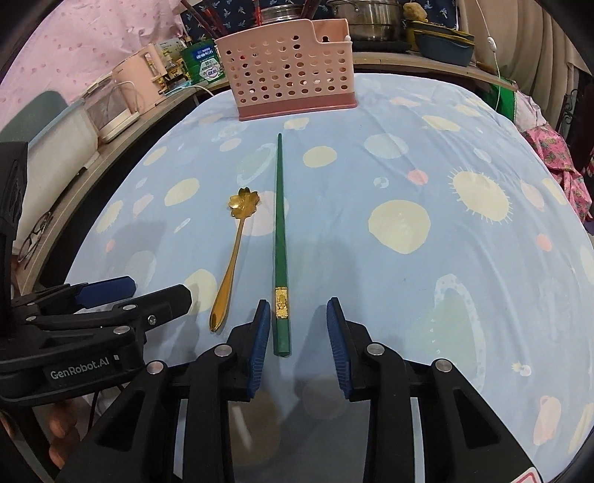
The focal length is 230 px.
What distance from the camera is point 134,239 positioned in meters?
0.201

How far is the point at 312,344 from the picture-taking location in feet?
0.381

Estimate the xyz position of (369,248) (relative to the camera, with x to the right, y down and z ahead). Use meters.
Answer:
(0.046, -0.001, 0.144)

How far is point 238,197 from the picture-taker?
0.619 feet

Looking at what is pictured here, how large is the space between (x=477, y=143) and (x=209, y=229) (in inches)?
12.18

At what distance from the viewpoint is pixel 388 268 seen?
0.134 metres

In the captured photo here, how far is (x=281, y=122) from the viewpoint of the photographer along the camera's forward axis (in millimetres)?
276

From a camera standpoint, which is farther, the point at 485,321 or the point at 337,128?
the point at 337,128

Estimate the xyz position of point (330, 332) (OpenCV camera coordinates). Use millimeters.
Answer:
(16, 40, 106)

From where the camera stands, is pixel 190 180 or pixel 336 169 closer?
pixel 336 169

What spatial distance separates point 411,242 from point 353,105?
0.244 metres

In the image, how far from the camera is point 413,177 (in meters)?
0.173

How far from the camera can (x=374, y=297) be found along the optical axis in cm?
12.5

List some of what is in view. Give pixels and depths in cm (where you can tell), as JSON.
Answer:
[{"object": "pink perforated utensil holder", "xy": [290, 80], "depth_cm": 25.6}, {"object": "gold flower-bowl spoon", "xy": [234, 256], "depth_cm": 16.1}, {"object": "gold band", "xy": [281, 302]}, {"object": "pink kettle", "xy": [137, 74]}]

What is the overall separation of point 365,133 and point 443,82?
413 mm

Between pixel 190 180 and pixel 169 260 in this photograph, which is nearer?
pixel 169 260

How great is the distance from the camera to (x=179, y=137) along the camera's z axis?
0.335 m

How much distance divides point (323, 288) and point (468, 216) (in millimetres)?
126
